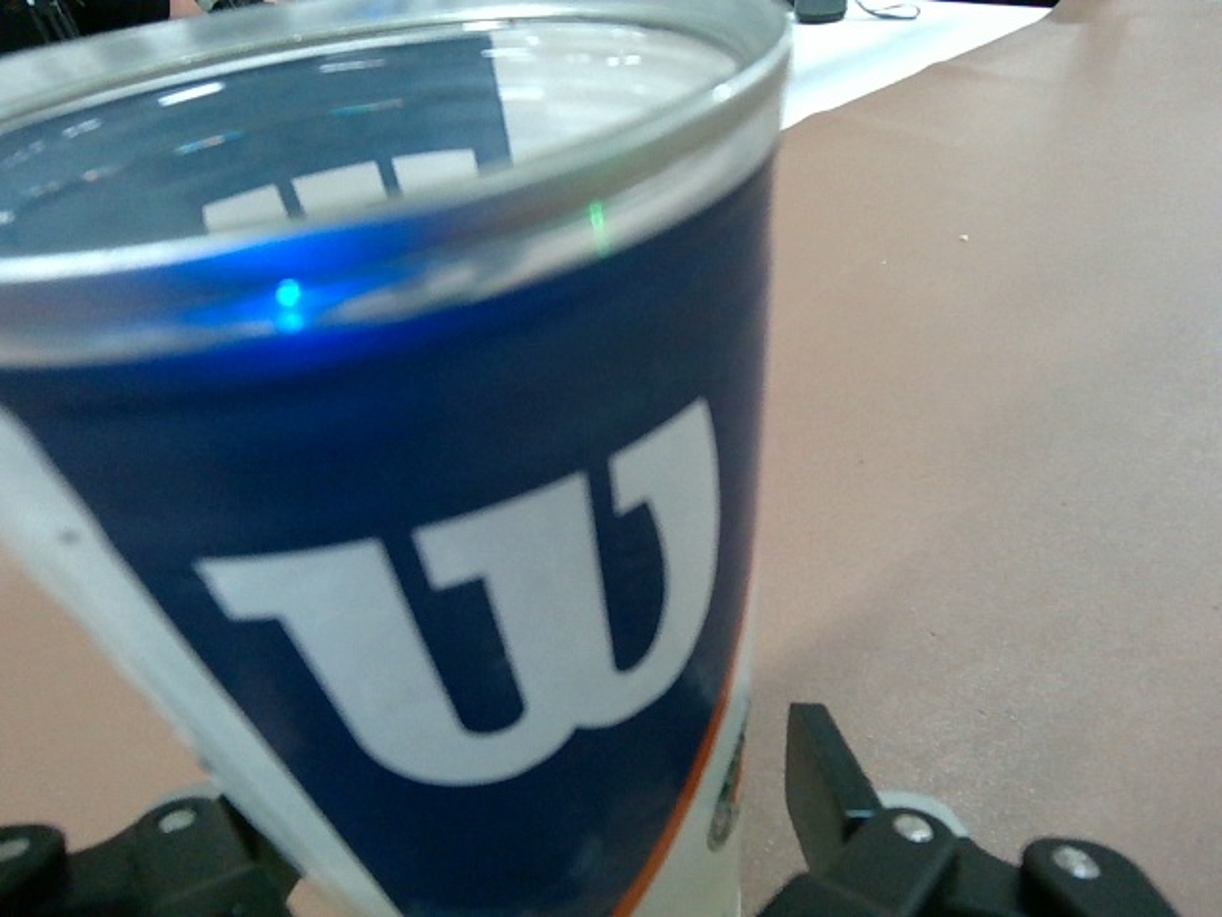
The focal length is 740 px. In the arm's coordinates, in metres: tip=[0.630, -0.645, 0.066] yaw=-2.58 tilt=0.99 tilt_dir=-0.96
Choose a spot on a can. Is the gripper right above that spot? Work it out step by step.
Can: pixel (384, 287)
Where the gripper would land: (570, 746)
Error right in the image ≈ -0.006 m
Error up in the image ≈ -0.008 m, ignoring height (the point only appears above the landing spot because of the viewpoint)
Image right, in the arm's axes = (cos(yaw), sin(yaw)) = (cos(-2.58), sin(-2.58)) = (-0.846, -0.533)
Image up, in the arm's axes = (-sin(yaw), cos(yaw)) = (0.533, -0.846)
Move = error right * image right + error up * image up = -0.006 * (-0.846, -0.533) + (-0.008) * (0.533, -0.846) = (0.001, 0.010) m
Target = tip + move = (0.630, -0.645) + (0.001, 0.010) = (0.631, -0.635) m
Distance to move = sqrt(0.001^2 + 0.010^2) = 0.010 m
Lined up (within 0.02 m)? 0.010 < 0.02, so yes
